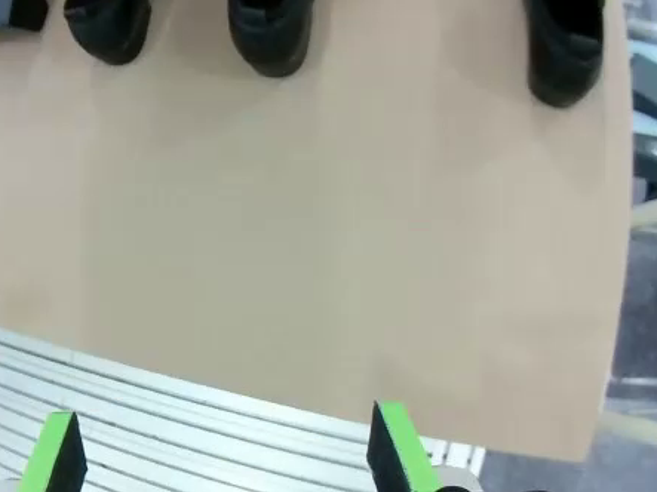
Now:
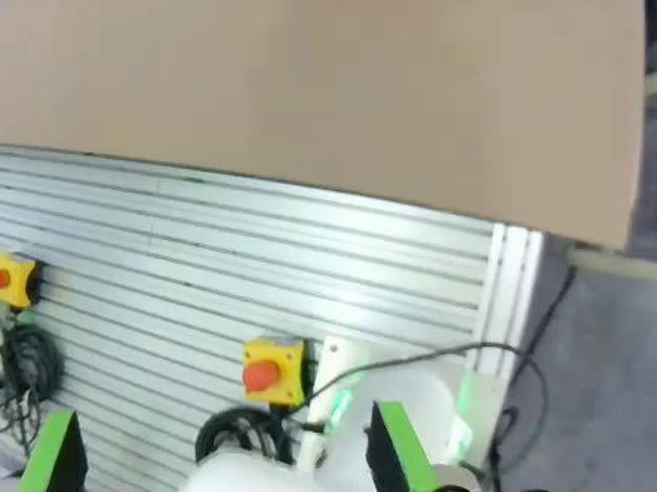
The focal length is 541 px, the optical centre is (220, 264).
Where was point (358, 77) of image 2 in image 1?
[304, 279]
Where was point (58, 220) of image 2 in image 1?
out of view
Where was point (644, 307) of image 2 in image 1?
hidden
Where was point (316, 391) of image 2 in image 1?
out of view
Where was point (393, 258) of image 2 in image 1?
[328, 454]
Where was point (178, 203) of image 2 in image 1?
[93, 378]
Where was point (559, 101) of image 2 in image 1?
[528, 310]
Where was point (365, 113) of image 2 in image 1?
[310, 321]
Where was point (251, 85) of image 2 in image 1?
[181, 276]
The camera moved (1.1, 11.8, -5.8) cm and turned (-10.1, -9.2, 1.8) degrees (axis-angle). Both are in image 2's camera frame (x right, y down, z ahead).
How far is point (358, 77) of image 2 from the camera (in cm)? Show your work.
Same point in image 1: (304, 279)
Lens distortion: too large to triangulate
Estimated depth ≈ 52.2 cm
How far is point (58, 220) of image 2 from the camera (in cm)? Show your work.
Same point in image 1: out of view, so can't triangulate
Estimated depth ≈ 88.9 cm
